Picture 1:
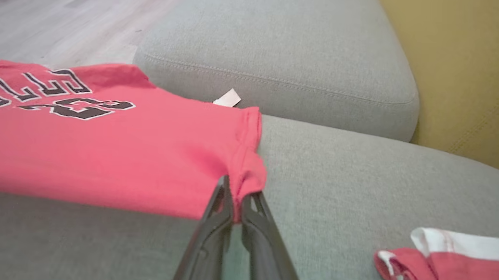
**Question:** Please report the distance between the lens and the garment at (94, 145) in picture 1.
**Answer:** 166 millimeters

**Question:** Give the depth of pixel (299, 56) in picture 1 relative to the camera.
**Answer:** 438 millimeters

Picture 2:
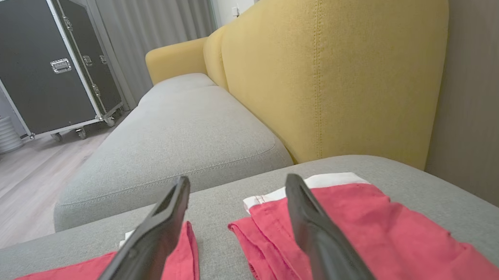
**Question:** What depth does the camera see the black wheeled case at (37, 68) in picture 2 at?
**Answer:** 2001 millimeters

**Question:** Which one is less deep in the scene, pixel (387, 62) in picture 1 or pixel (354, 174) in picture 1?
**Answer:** pixel (354, 174) in picture 1

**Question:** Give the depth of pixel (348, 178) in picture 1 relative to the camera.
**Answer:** 236 millimeters

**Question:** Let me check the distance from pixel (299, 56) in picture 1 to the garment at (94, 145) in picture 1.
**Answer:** 370 millimeters

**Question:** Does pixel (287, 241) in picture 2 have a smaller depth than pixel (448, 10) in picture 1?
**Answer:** yes

